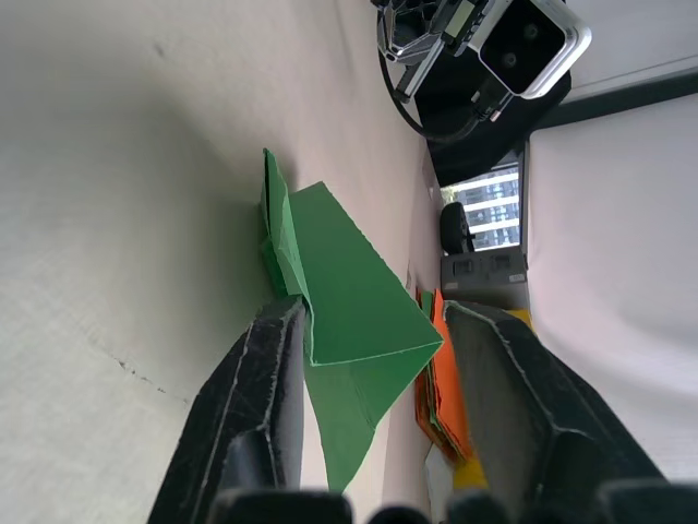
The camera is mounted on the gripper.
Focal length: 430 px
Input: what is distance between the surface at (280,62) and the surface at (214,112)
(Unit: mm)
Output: 85 millimetres.
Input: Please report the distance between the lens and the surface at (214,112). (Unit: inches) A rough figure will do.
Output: 7 inches.
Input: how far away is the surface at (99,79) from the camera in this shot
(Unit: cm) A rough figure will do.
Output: 12 centimetres.
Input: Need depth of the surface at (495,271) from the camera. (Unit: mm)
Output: 611 millimetres.
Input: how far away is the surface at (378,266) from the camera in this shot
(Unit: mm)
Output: 156 millimetres.
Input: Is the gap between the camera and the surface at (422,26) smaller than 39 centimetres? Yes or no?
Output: Yes.
